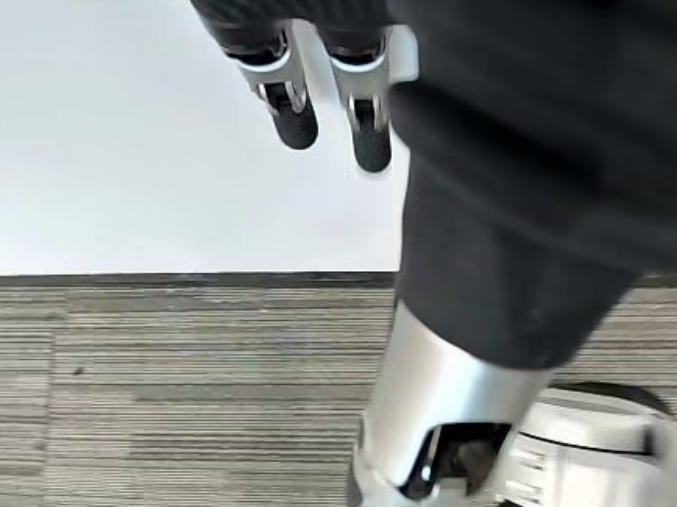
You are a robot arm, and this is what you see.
Depth reading at the surface at (415, 325)?
1) 1.7 centimeters
2) 3.6 centimeters
3) 7.4 centimeters
3
what depth is the surface at (528, 294) at
1) 25.0 centimeters
2) 6.3 centimeters
3) 12.6 centimeters
4) 3.2 centimeters
2
Now determine: the surface at (540, 41) or the surface at (239, 421), which is farther from the camera?
1) the surface at (239, 421)
2) the surface at (540, 41)
1
